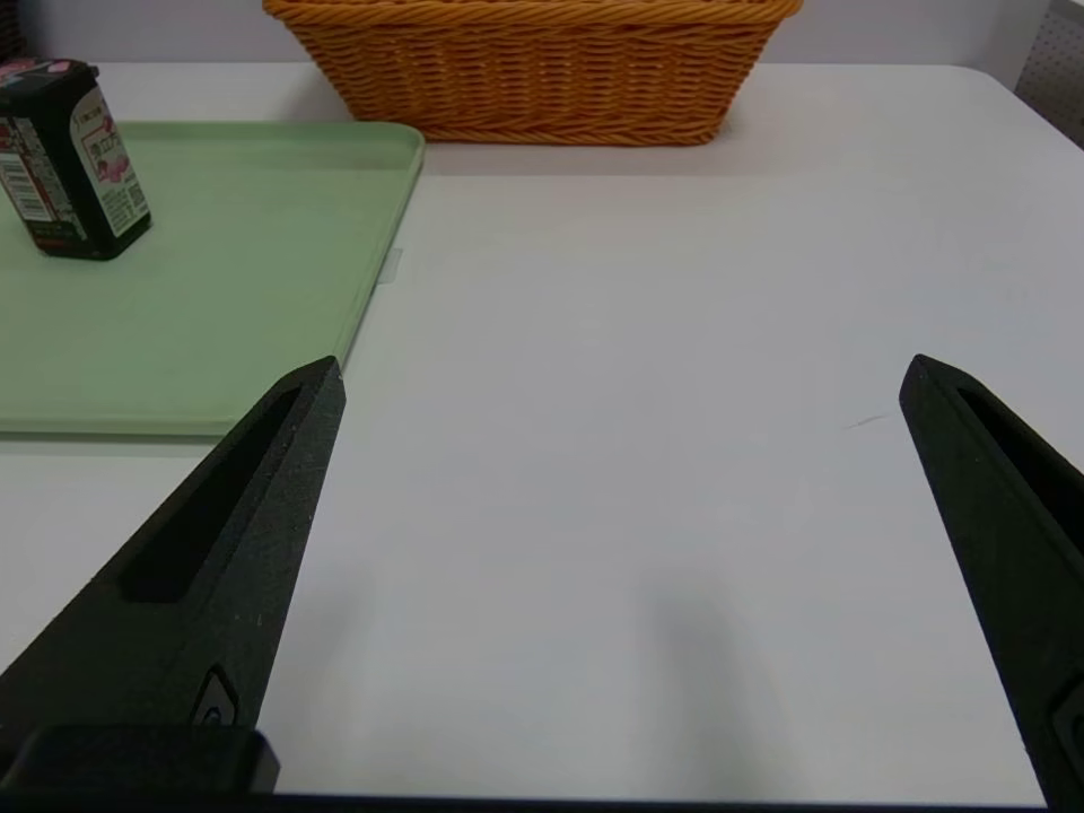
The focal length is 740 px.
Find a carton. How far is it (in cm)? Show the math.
Location: (55, 158)
Opposite edges: (2, 184), (120, 137)
Size in the image = √((120 - 2)² + (184 - 137)²) = 127 px
Actual size ≈ 5.4 cm
Distance = focal length × actual size / size in the image = 740 × 5.4 / 127 = 31.5 cm
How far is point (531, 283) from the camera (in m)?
0.340
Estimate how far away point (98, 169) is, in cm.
33.3
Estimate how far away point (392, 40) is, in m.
0.394
